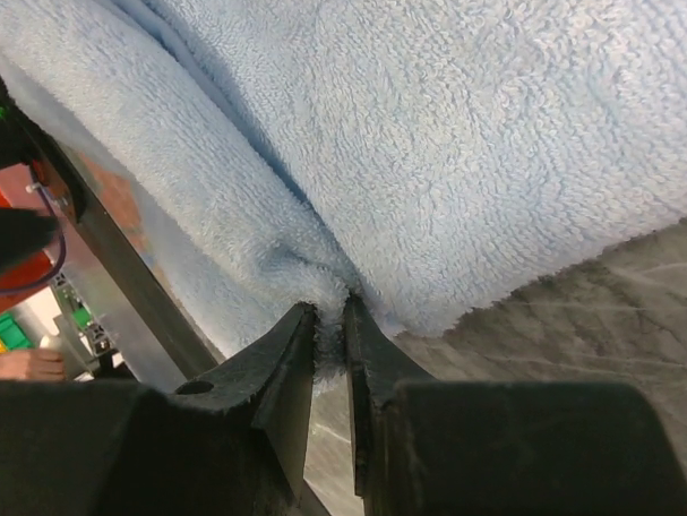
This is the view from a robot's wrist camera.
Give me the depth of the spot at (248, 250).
133 millimeters
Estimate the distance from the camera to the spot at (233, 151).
131 millimeters
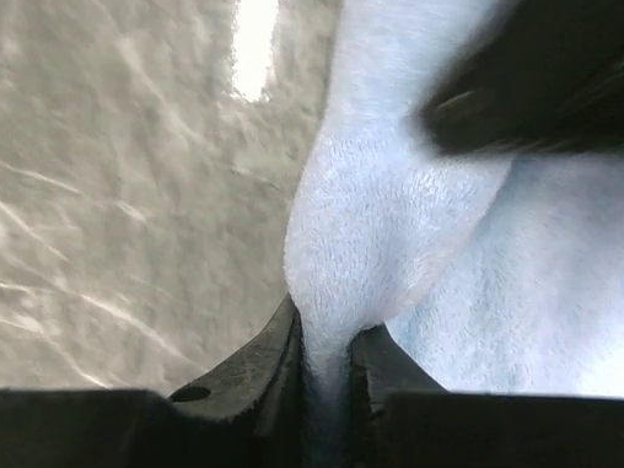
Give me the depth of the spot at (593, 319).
154 millimeters
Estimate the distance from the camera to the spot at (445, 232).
130 millimeters
